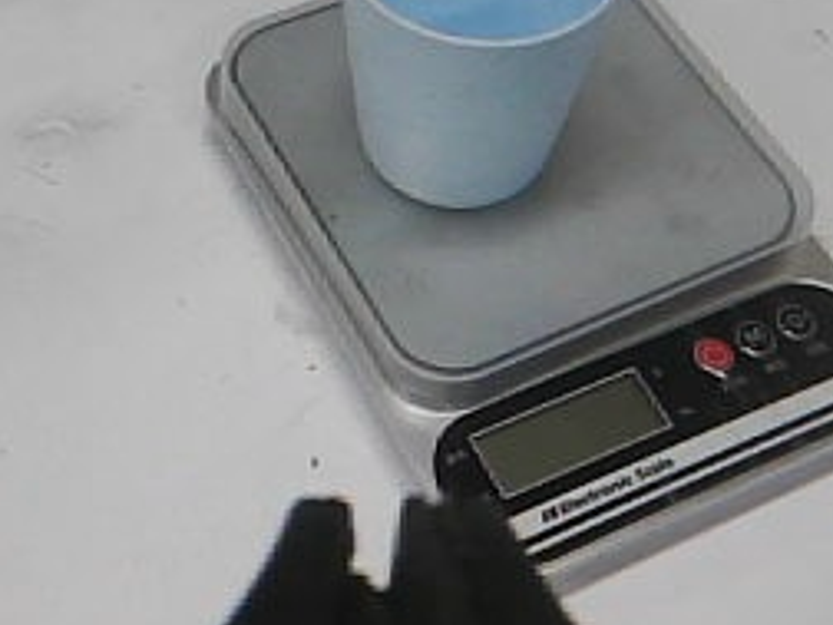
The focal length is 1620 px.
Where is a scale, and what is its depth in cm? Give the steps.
Location: (626, 352)
Edges: (351, 353), (754, 126)
Apparent size = sqrt((754 - 351)^2 + (353 - 126)^2) = 463 px
Physical size ≈ 14.3 cm
Depth = focal length * physical size / apparent size = 1620 * 14.3 / 463 = 50.0 cm
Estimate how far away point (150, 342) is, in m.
0.475
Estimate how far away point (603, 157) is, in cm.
48.1
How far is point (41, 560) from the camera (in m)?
0.432
